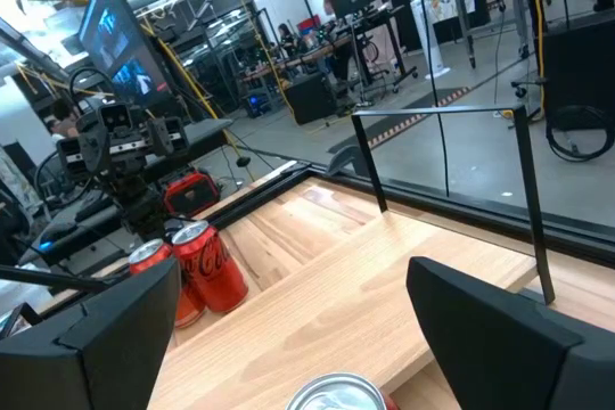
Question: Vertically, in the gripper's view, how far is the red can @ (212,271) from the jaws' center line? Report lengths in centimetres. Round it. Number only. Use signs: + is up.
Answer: -20

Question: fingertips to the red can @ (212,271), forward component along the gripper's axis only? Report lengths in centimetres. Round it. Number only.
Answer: 33

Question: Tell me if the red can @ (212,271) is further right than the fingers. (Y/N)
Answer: N.

